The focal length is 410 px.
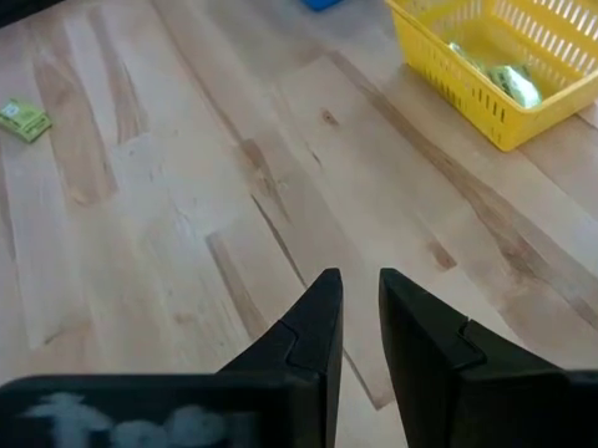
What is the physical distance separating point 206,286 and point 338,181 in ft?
0.381

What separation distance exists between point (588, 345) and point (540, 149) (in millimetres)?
134

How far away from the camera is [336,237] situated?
0.268 m

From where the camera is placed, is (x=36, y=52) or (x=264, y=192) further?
(x=36, y=52)

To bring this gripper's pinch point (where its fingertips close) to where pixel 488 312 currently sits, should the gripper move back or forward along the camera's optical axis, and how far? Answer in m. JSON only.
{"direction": "forward", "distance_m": 0.114}

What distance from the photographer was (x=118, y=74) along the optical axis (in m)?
0.409

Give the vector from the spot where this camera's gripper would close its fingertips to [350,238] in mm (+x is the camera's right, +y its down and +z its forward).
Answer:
(15, -9, 158)

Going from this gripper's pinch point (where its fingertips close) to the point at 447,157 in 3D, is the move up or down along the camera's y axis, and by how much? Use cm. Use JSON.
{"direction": "up", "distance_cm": 6.6}

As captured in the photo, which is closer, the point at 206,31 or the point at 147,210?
the point at 147,210

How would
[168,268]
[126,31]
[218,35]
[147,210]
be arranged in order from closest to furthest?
[168,268] → [147,210] → [218,35] → [126,31]

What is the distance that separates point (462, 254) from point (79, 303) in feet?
0.840

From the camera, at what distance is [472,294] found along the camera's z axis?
0.754 feet

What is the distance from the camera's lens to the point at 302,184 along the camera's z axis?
11.63 inches

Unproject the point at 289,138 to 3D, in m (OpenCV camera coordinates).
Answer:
(-0.007, -0.067, 0.320)

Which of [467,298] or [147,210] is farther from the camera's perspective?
[147,210]

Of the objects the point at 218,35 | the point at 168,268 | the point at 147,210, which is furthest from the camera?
the point at 218,35

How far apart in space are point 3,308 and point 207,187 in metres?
0.163

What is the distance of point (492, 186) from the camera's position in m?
0.262

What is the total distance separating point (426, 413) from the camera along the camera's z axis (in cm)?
7.3

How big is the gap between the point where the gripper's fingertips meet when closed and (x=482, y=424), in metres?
0.056

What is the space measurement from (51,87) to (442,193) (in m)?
0.392

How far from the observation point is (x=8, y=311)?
0.964ft

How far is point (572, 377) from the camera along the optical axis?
0.123 ft

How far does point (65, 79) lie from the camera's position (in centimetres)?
42.3

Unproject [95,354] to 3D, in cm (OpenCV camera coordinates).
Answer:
(-12.7, 8.2, 26.4)

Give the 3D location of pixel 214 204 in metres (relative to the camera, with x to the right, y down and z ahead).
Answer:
(-0.061, -0.014, 0.304)

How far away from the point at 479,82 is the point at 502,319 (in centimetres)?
14.5
